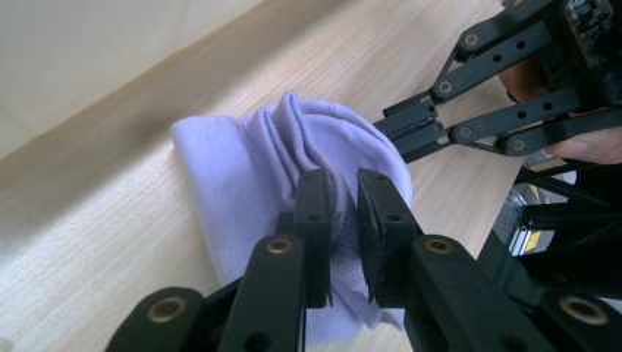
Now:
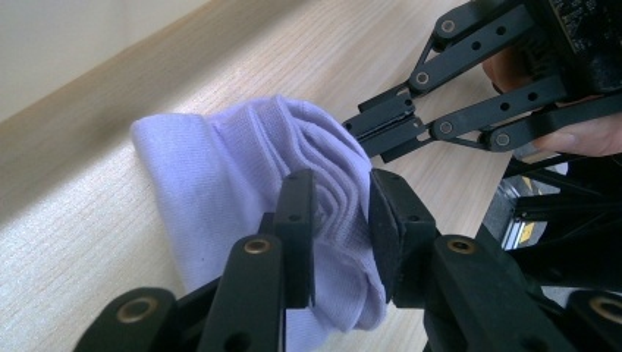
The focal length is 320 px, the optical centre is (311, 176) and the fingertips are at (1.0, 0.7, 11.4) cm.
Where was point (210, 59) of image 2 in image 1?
[247, 63]
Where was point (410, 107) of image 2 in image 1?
[433, 114]
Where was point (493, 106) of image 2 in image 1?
[511, 114]
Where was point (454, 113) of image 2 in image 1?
[473, 119]
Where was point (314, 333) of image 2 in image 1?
[338, 329]
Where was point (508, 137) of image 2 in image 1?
[524, 142]
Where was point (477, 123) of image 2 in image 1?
[495, 129]
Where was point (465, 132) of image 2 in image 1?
[484, 137]
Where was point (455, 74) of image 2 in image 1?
[475, 83]
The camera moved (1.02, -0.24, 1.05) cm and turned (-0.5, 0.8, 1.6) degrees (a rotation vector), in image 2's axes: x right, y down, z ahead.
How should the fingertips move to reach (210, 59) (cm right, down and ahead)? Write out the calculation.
Match in image 1: (247, 63)
Lens distortion: small
Corrected for the turn = (247, 63) rotated by (0.5, -0.8, -1.6) degrees = (239, 61)
Disparity in x = 239 - 210 = 29 px
Pixels from centre = 239 - 311 = -72 px
Depth = (focal length * move right - pixels from centre * move ahead) / disparity = (320 * 1.02 - (-72) * 1.05) / 29 = (326.4 - (-75.6)) / 29 = 402 / 29 = 13.9 cm
Right of the camera = (x - centre x) * depth / focal length = (210 - 311) * 13.9 / 320 = -4.4 cm
Down from the camera = (y - centre y) * depth / focal length = (59 - 176) * 13.9 / 320 = -5.1 cm
From the fingertips = (right, down, depth) - fingertips = (-4.4, -5.1, 13.9) - (1.0, 0.7, 11.4) = (-5.4, -5.8, 2.5) cm
Is that point where the fingertips would close? no
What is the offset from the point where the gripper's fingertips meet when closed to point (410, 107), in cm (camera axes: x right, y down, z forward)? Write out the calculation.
Match in image 1: (433, 114)
Lens distortion: small
Corrected for the turn = (433, 114) rotated by (0.5, -0.8, -1.6) degrees = (426, 108)
Disparity in x = 426 - 410 = 16 px
Pixels from centre = 426 - 311 = 115 px
Depth = (focal length * move right - pixels from centre * move ahead) / disparity = (320 * 1.02 - 115 * 1.05) / 16 = (326.4 - 120.75) / 16 = 205.65 / 16 = 12.9 cm
Right of the camera = (x - centre x) * depth / focal length = (410 - 311) * 12.9 / 320 = 4.0 cm
Down from the camera = (y - centre y) * depth / focal length = (107 - 176) * 12.9 / 320 = -2.8 cm
From the fingertips = (right, down, depth) - fingertips = (4.0, -2.8, 12.9) - (1.0, 0.7, 11.4) = (3.0, -3.5, 1.5) cm
Is that point where the fingertips would close? no
